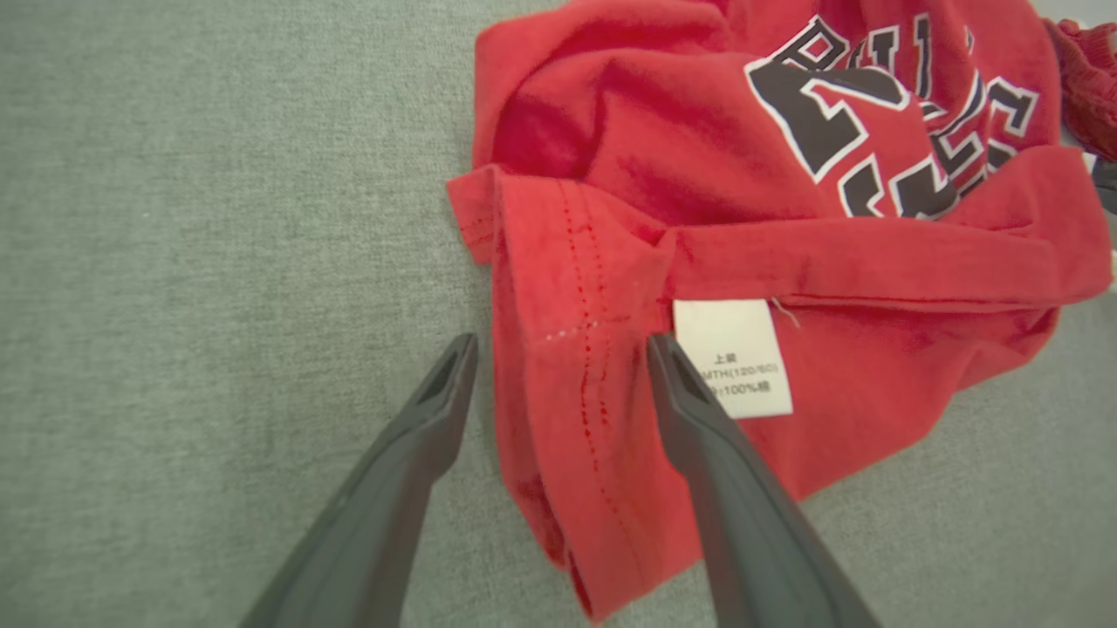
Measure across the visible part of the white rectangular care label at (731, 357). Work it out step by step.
Physical span ≈ 2.9 cm
Edges: (717, 301), (746, 416)
Span in the image = sqrt((746 - 717)^2 + (416 - 301)^2) = 119 px
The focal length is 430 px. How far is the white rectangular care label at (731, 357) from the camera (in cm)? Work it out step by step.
Depth = focal length * physical span / span in the image = 430 * 2.9 / 119 = 10.5 cm
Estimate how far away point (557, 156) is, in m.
0.10
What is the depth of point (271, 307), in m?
0.10
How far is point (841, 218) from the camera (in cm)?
12.5
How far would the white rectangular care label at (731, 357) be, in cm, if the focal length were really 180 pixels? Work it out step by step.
Depth = focal length * physical span / span in the image = 180 * 2.9 / 119 = 4.4 cm
